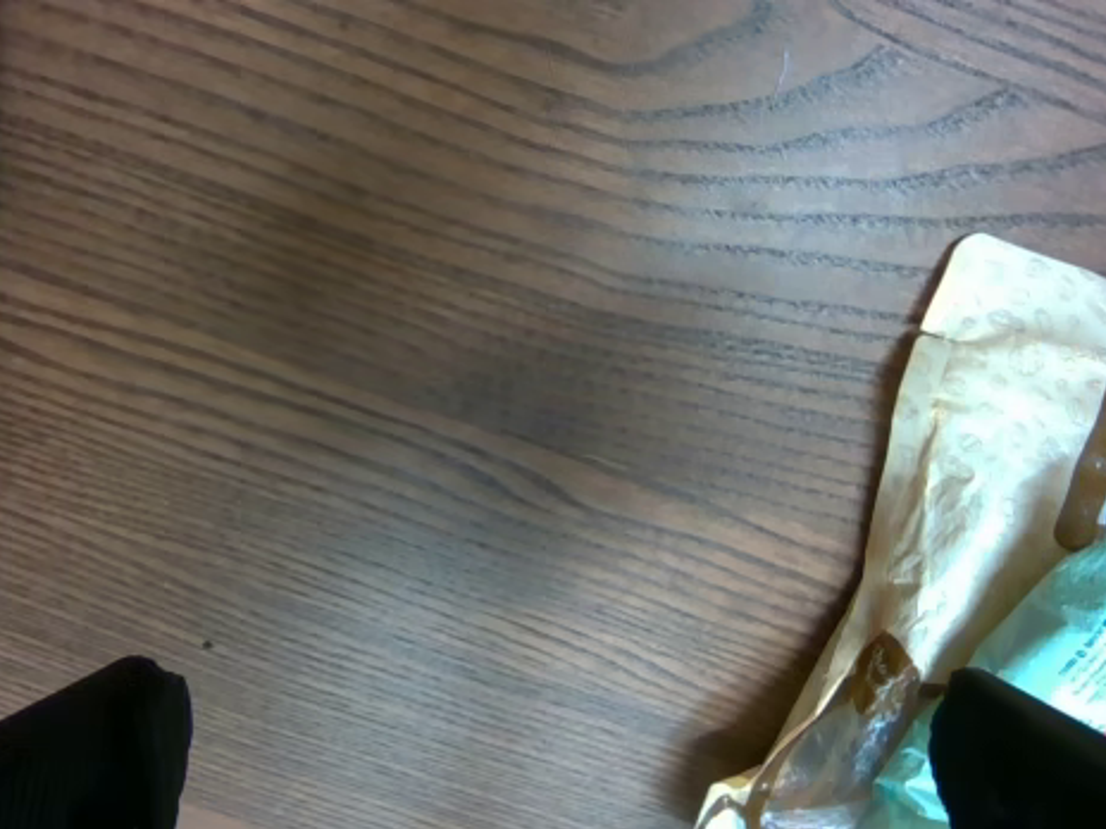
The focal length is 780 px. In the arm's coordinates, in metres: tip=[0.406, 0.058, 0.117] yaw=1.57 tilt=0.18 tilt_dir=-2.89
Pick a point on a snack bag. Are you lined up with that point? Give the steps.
Snack bag: pixel (1095, 413)
Where the gripper would land: (566, 430)
Gap right in the picture ≈ 0.130 m
Gap up in the picture ≈ 0.012 m
Picture right, in the arm's axes = (cos(yaw), sin(yaw)) = (cos(1.57), sin(1.57)) = (0.001, 1.000)
Picture up, in the arm's axes = (-sin(yaw), cos(yaw)) = (-1.000, 0.001)
Move = gap right * picture right + gap up * picture up = 0.130 * (0.001, 1.000) + 0.012 * (-1.000, 0.001) = (-0.012, 0.130) m
New position = tip + move = (0.406, 0.058) + (-0.012, 0.130) = (0.394, 0.188) m
Distance to move = sqrt((-0.012)^2 + 0.130^2) = 0.131 m
Lined up (within 0.02 m)? 0.131 >= 0.02, so no
